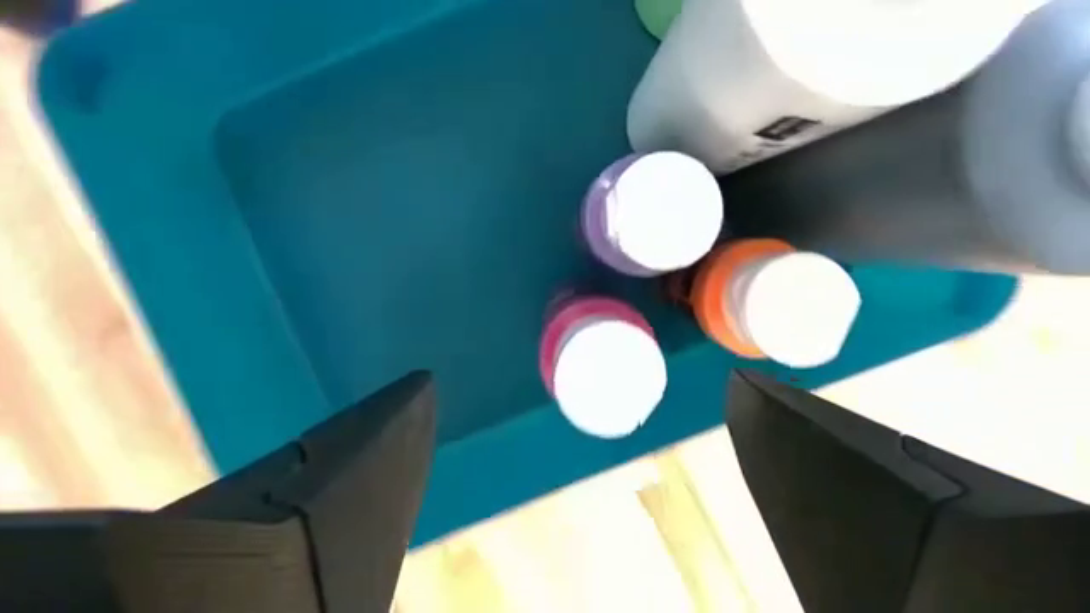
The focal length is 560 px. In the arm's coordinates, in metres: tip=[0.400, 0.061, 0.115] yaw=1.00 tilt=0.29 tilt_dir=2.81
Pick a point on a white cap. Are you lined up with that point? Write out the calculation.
White cap: at (610, 363)
Spot straight below the gripper: (592, 373)
Offset right in the image ≈ 0.004 m
Offset up in the image ≈ 0.003 m
Image right, in the arm's axes = (cos(yaw), sin(yaw)) = (cos(1.00), sin(1.00)) = (0.540, 0.841)
Image up, in the arm's axes = (-sin(yaw), cos(yaw)) = (-0.841, 0.540)
Move = offset right × image right + offset up × image up = 0.004 × (0.540, 0.841) + 0.003 × (-0.841, 0.540) = (0.000, 0.005) m
Target = tip + move = (0.400, 0.061) + (0.000, 0.005) = (0.400, 0.066) m
Length of the move = √(0.000² + 0.005²) = 0.005 m
Lined up (within 0.02 m)? 0.005 < 0.02, so yes
